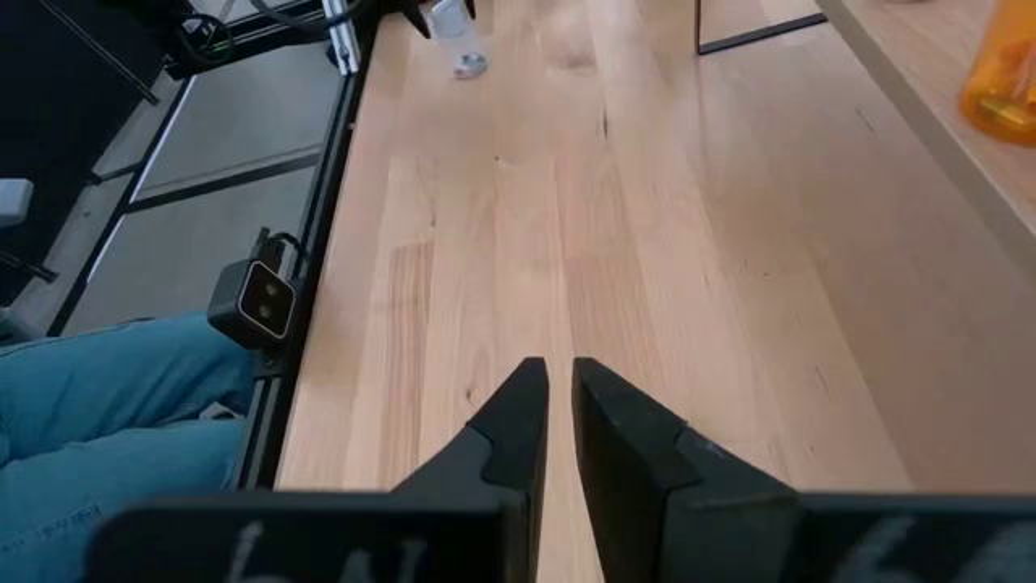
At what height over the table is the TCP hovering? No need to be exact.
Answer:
0.17 m.
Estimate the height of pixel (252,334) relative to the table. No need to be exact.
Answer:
0.03 m.
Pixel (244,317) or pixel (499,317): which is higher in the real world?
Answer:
Pixel (244,317).
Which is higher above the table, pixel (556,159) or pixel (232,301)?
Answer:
Pixel (232,301).
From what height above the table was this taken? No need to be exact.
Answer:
0.27 m.
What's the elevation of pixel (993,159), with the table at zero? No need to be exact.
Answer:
0.14 m.
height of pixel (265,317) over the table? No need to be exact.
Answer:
0.03 m.
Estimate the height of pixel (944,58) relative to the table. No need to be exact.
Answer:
0.14 m.
